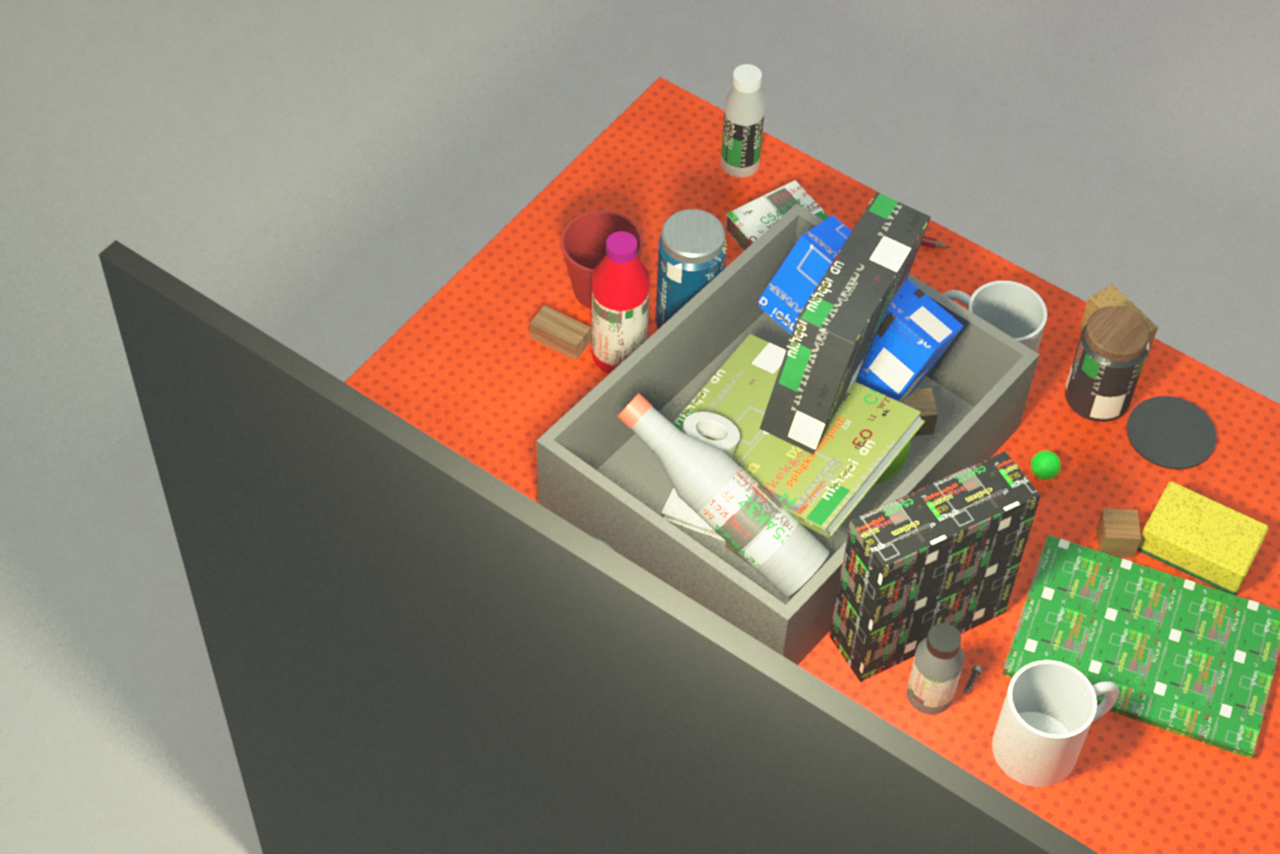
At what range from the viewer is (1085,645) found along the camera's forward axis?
6.689 feet

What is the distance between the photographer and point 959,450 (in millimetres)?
2066

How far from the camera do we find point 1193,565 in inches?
82.07

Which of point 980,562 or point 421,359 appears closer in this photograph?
point 980,562

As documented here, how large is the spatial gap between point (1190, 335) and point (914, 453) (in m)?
1.261

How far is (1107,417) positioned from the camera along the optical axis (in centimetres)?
219.5

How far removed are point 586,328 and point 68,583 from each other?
1.097 m

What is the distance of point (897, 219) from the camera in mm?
2041

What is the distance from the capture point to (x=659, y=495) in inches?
84.21

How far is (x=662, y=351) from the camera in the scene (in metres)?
2.122

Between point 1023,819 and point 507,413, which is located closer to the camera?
point 1023,819

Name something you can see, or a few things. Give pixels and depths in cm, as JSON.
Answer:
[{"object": "bottle", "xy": [619, 303], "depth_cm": 213.8}]

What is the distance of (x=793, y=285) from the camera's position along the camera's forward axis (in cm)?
211.1

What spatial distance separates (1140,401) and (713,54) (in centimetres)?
157.8

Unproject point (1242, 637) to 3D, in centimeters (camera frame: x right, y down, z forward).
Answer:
(57.2, 20.0, 204.8)

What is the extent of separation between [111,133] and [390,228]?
0.504m

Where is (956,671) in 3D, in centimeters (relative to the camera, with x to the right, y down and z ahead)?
(28.6, 22.1, 194.8)

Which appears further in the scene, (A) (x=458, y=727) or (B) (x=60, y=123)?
(B) (x=60, y=123)
